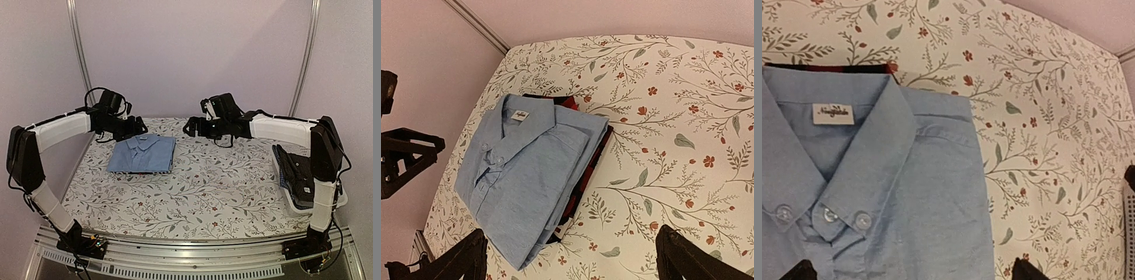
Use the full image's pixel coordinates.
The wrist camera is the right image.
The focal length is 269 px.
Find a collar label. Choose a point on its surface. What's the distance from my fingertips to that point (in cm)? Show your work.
Where the fingertips would meet: pixel (914, 276), depth ≈ 9.4 cm
Collar label: pixel (833, 113), depth ≈ 20.7 cm
Ahead = object depth − fingertip depth = 20.7 − 9.4 = 11.3 cm
Right of the fingertips ≈ -6.4 cm
Down from the fingertips ≈ -7.2 cm
Straight-line distance = √(ahead² + right² + down²) = √(11.3² + (-6.4)² + (-7.2)²) = 14.8 cm
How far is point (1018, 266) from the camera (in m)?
0.087
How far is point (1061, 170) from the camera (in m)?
0.387
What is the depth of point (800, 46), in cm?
26.7
